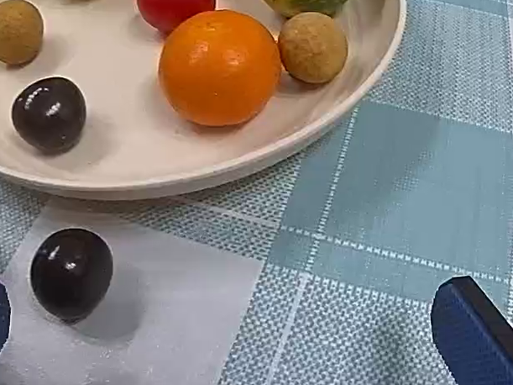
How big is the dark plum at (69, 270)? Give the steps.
True size ≈ 2.3 cm
Opposite edges: (42, 242), (101, 302)
Size in the image = √((101 - 42)² + (302 - 242)²) = 84 px
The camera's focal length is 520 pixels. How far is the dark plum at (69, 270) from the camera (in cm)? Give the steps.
Depth = focal length × true size / size in the image = 520 × 2.3 / 84 = 14.2 cm
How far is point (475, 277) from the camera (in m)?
0.135
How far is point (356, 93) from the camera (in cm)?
14.8
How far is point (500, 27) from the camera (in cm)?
20.7
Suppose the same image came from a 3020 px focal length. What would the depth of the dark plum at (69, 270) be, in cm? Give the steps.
Depth = focal length × true size / size in the image = 3020 × 2.3 / 84 = 82.7 cm
